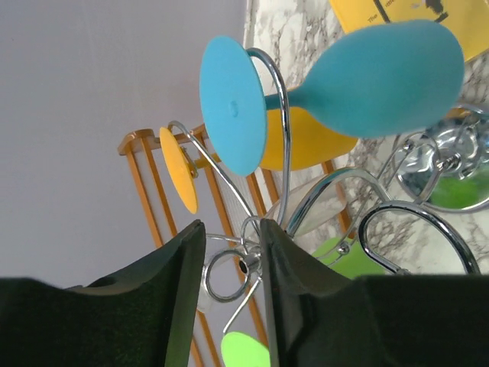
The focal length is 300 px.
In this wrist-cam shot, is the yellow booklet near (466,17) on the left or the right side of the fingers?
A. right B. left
A
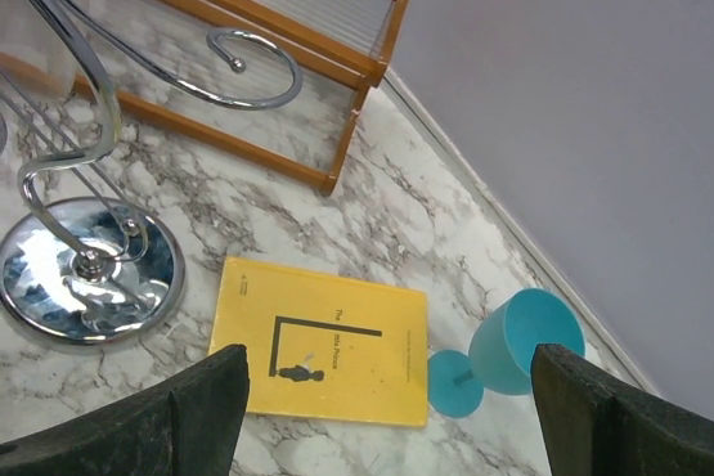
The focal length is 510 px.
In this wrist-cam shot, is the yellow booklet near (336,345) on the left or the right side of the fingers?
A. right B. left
B
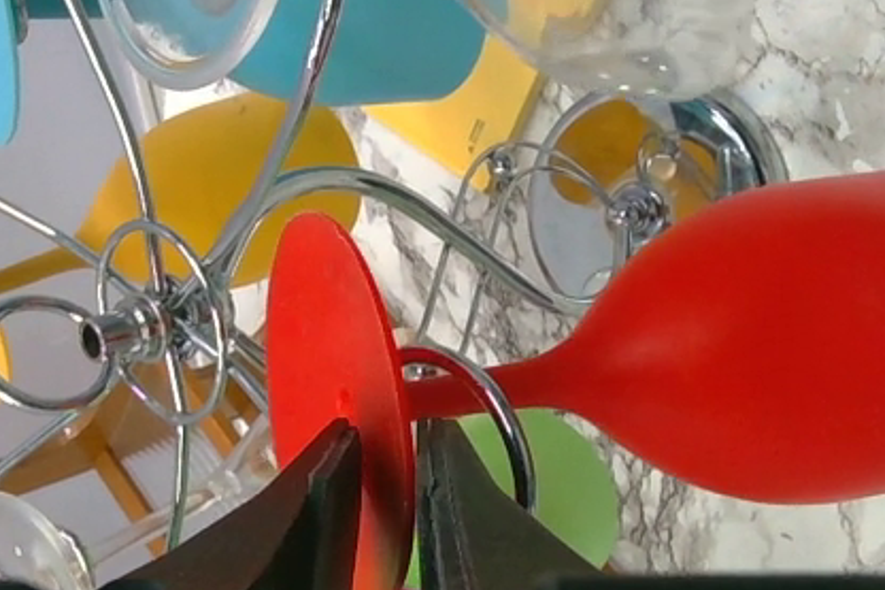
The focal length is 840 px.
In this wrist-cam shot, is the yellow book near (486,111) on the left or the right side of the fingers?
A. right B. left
A
